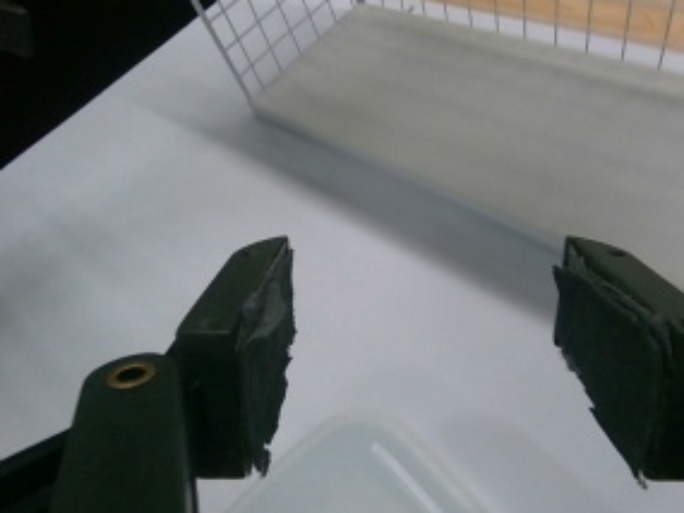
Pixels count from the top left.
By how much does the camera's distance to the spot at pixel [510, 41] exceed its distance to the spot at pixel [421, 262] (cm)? 6.5cm
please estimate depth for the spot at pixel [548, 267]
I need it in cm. 29.7cm
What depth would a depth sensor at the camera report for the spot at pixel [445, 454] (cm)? 26.1cm
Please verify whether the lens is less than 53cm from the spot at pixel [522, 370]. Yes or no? yes
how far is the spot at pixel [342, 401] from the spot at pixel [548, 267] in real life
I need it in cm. 14.2cm
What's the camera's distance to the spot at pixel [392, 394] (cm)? 28.6cm
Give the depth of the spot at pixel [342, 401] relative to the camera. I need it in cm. 29.4cm
